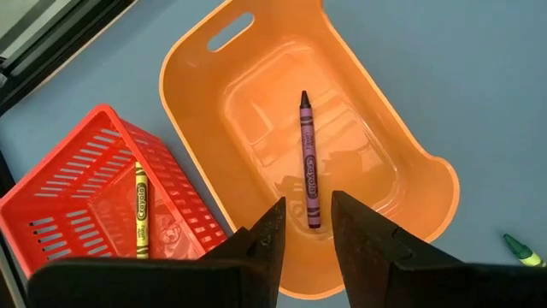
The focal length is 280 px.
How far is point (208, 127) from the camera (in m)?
0.181
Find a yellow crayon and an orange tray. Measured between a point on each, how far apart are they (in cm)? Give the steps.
Yellow crayon: pixel (138, 208), depth: about 21.9 cm
Orange tray: pixel (282, 128), depth: about 19.9 cm
Offset across the image: about 12.9 cm
Depth offset = 21.9 - 19.9 = 2.0 cm
Distance = sqrt(offset across the image^2 + depth offset^2) = sqrt(12.9^2 + 2.0^2) = 13.1 cm
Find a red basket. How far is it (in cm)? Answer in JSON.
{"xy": [81, 197], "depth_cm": 22.6}
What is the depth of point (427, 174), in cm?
14.5
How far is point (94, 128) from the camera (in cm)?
18.0
